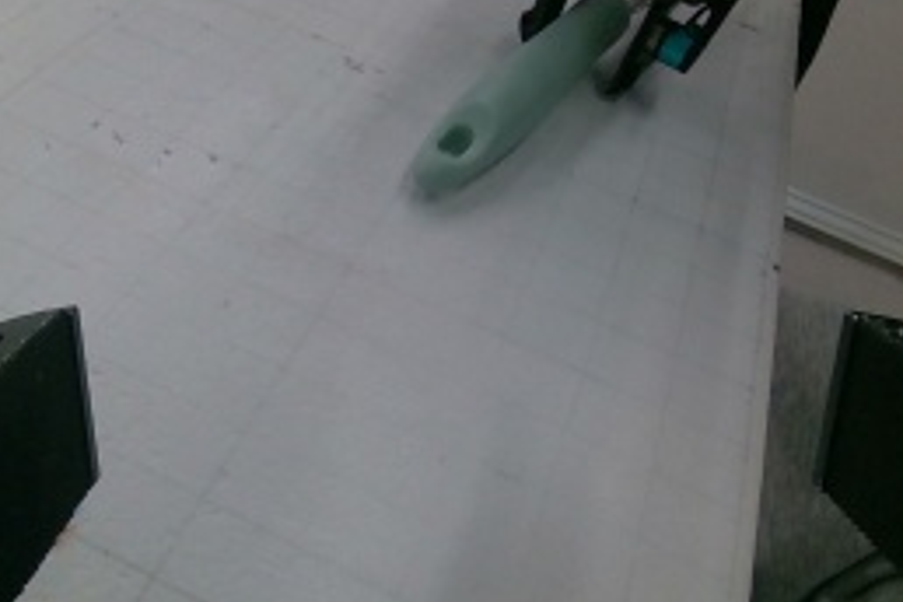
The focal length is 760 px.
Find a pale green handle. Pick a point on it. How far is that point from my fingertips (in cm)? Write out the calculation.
Where the fingertips would meet: at (443, 348), depth ≈ 11.4 cm
Pale green handle: at (505, 106), depth ≈ 24.8 cm
Forward = object depth − fingertip depth = 24.8 − 11.4 = 13.4 cm
Right of the fingertips ≈ 3.2 cm
Down from the fingertips ≈ -7.0 cm
Straight-line distance = √(forward² + right² + down²) = √(13.4² + 3.2² + (-7.0)²) = 15.5 cm
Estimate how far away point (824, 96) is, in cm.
151.3
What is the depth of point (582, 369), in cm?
21.2
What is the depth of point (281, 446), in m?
0.182
